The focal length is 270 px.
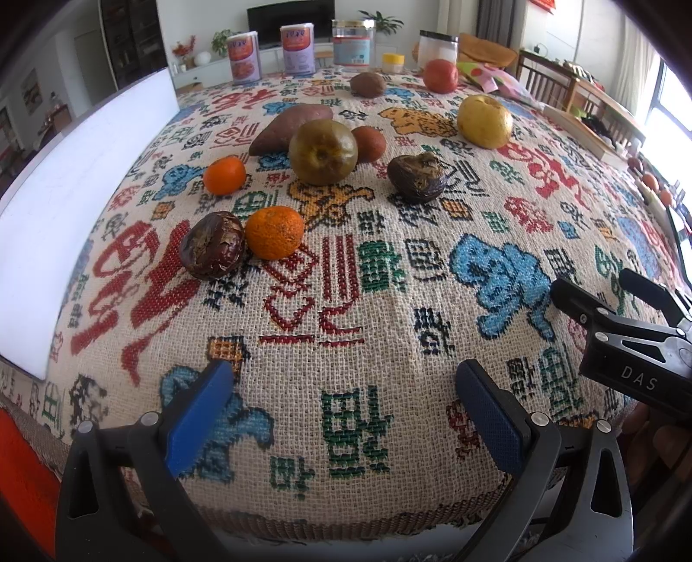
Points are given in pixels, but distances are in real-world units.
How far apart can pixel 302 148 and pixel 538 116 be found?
1.841 feet

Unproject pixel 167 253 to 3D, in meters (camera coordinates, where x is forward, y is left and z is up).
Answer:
(0.153, 0.119, 0.023)

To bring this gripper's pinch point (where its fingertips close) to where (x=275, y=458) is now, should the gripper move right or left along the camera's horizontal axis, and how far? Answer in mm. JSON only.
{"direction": "left", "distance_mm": 27}

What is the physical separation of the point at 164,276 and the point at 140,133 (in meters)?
0.28

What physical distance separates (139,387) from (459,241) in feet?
0.67

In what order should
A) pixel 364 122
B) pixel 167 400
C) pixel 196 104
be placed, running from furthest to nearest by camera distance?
pixel 196 104, pixel 364 122, pixel 167 400

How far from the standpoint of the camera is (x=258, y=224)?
130 mm

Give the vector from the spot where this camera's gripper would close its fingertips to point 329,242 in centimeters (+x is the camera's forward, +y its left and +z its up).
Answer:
(2.2, 0.7, 6.0)

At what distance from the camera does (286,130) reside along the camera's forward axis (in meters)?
0.19

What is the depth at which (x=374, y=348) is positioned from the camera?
117mm

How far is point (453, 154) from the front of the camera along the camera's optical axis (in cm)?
21.6

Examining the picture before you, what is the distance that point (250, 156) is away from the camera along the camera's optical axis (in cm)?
21.5

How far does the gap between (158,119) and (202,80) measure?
2739mm

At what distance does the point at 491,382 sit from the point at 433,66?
1.526 ft

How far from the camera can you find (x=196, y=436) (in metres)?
0.07

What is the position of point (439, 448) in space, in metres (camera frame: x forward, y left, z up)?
(0.091, -0.040, -0.067)

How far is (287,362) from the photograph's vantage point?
4.52 inches

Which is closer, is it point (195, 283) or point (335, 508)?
point (335, 508)

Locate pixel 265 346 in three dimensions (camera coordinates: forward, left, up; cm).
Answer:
(11.9, 3.6, -2.8)

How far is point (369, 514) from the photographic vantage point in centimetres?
7.7

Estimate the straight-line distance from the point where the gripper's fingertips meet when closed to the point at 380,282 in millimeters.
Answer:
42

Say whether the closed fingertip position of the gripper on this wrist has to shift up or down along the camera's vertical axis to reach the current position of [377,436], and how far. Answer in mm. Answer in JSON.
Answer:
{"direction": "down", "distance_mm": 26}

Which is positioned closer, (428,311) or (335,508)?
(335,508)

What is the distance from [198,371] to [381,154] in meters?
0.20

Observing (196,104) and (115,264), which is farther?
(196,104)

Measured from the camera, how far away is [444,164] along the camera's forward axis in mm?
204

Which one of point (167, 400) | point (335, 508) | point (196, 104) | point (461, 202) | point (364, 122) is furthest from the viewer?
point (196, 104)
